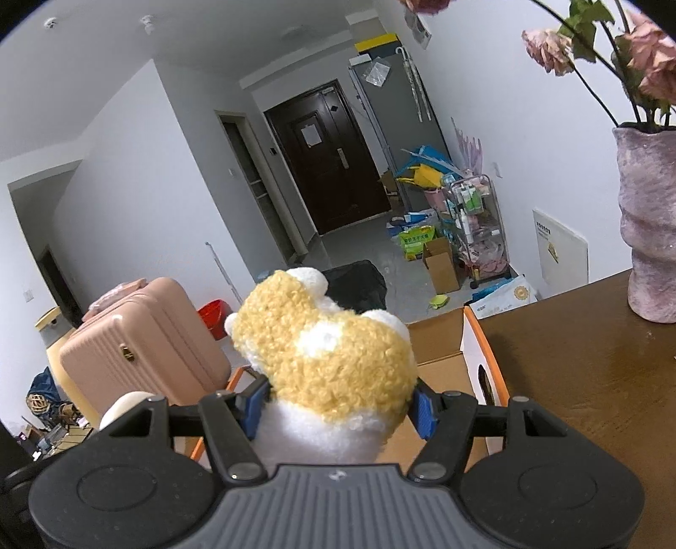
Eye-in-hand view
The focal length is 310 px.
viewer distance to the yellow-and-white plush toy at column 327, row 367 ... 10.9 centimeters.
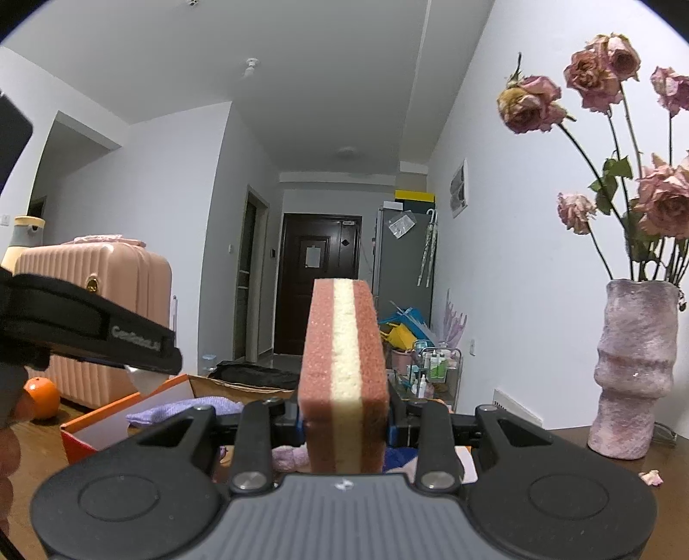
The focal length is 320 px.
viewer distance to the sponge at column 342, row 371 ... 10.8 centimeters.
